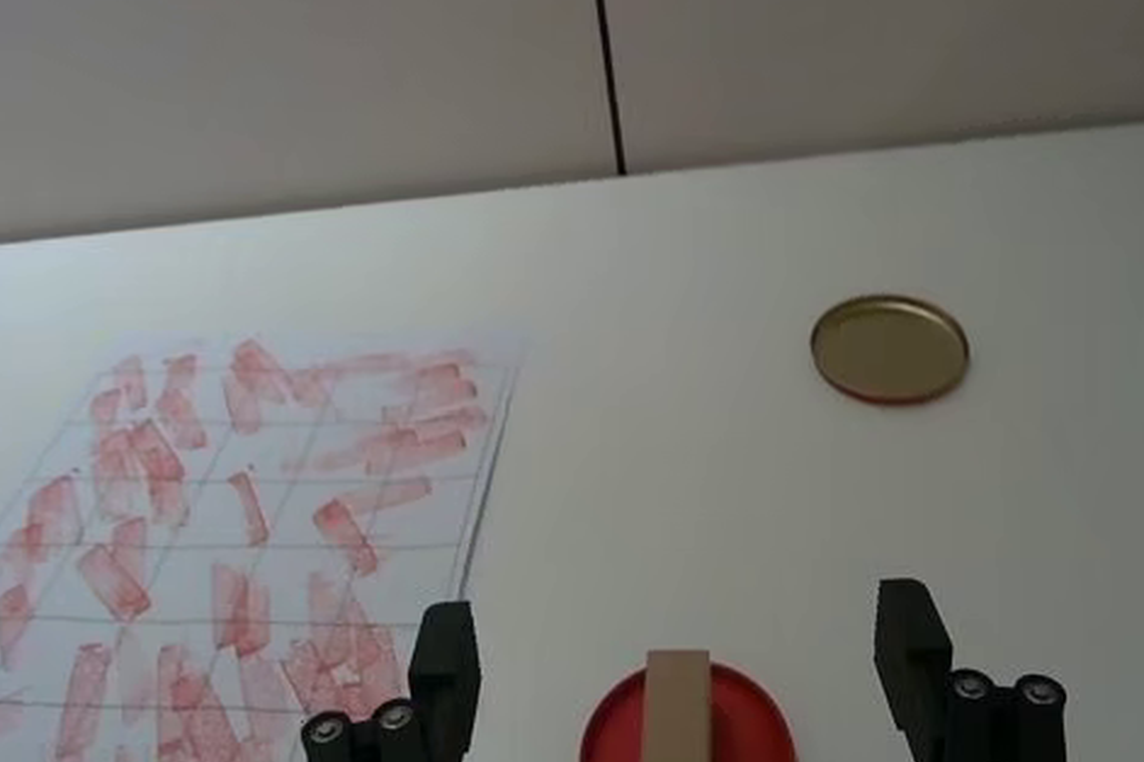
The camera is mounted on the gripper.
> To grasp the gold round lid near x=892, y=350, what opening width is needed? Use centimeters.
Approximately 6.5cm.
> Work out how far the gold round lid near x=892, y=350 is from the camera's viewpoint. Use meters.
Approximately 0.406m.
